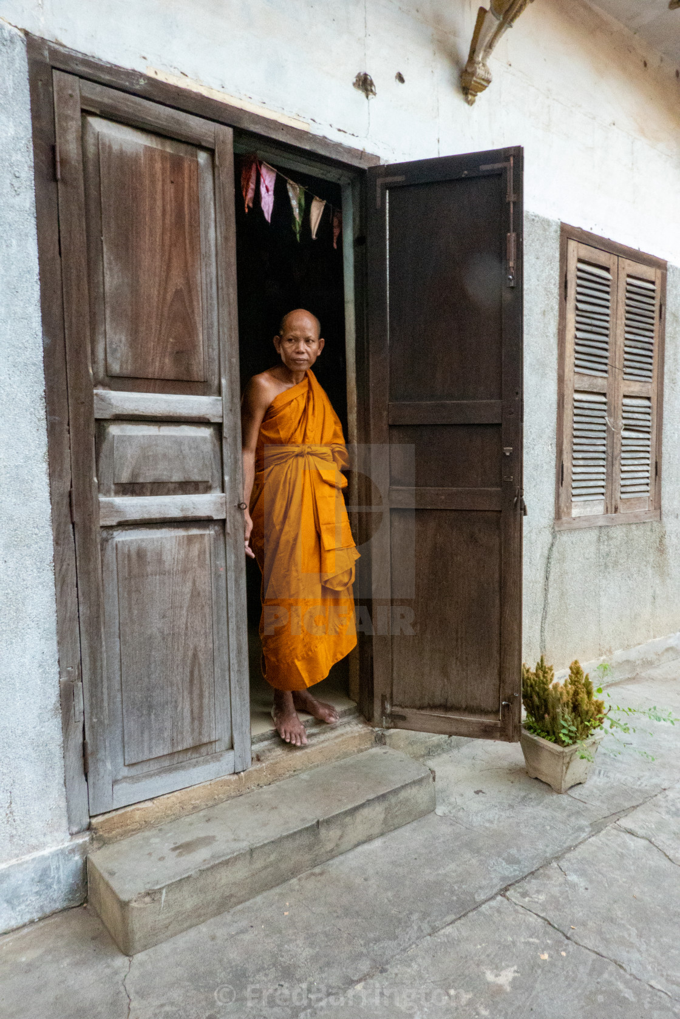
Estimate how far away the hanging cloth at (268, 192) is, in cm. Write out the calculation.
Edges: (267, 164), (267, 221)
True size: about 27.0 cm
Size in pixels = 221 - 164 = 57 px
Focal length: about 620 px
Depth = focal length * true size / size in pixels = 620 * 27.0 / 57 = 293.7 cm
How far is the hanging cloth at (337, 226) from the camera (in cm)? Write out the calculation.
Edges: (336, 209), (336, 248)
True size: about 21.4 cm
Size in pixels = 248 - 209 = 39 px
Depth = focal length * true size / size in pixels = 620 * 21.4 / 39 = 340.2 cm
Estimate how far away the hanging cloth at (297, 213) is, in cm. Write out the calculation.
Edges: (289, 179), (299, 241)
True size: about 31.6 cm
Size in pixels = sqrt((299 - 289)^2 + (241 - 179)^2) = 63 px
Depth = focal length * true size / size in pixels = 620 * 31.6 / 63 = 311.0 cm
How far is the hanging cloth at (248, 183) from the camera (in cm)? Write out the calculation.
Edges: (250, 154), (246, 213)
True size: about 27.5 cm
Size in pixels = sqrt((250 - 246)^2 + (213 - 154)^2) = 59 px
Depth = focal length * true size / size in pixels = 620 * 27.5 / 59 = 289.0 cm
